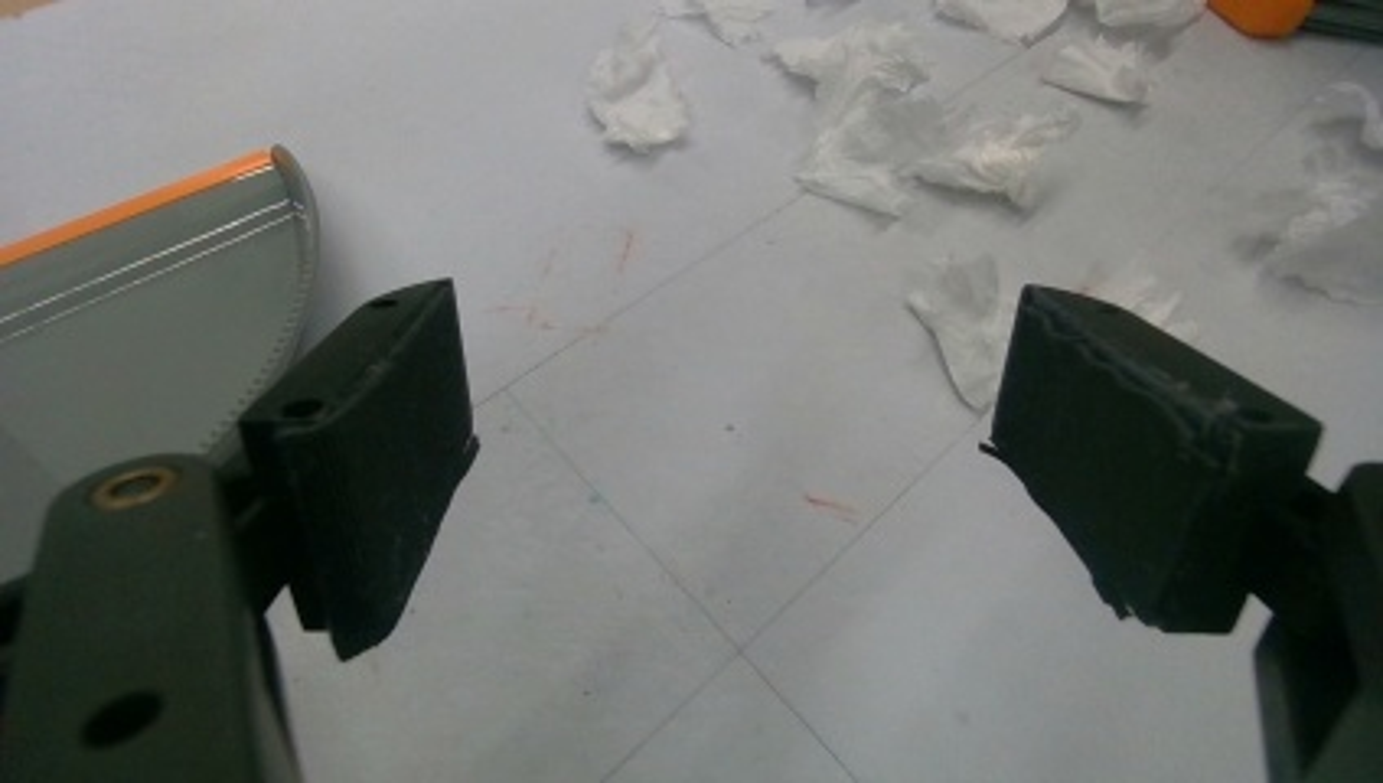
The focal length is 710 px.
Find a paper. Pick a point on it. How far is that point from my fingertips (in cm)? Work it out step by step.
Where the fingertips would meet: pixel (723, 361), depth ~ 10.8 cm
Paper: pixel (637, 102), depth ~ 26.2 cm
Ahead = object depth - fingertip depth = 26.2 - 10.8 = 15.4 cm
Right of the fingertips ~ -2.5 cm
Down from the fingertips ~ -10.3 cm
Total distance = sqrt(ahead**2 + right**2 + down**2) = sqrt(15.4**2 + (-2.5)**2 + (-10.3)**2) = 18.7 cm
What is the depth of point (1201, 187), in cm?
24.1
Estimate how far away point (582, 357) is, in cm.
20.1
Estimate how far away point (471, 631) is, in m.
0.158
